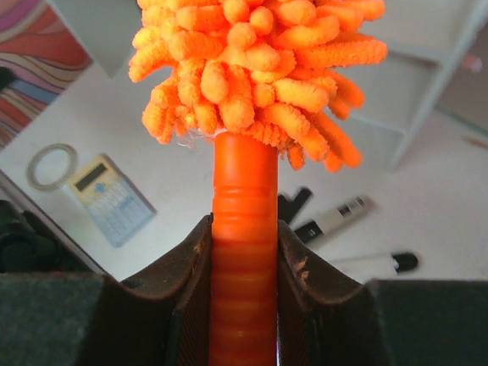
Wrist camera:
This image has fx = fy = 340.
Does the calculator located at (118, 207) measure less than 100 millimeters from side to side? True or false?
true
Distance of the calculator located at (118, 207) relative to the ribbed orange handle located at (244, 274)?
around 483 millimeters
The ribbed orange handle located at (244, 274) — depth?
around 112 millimeters
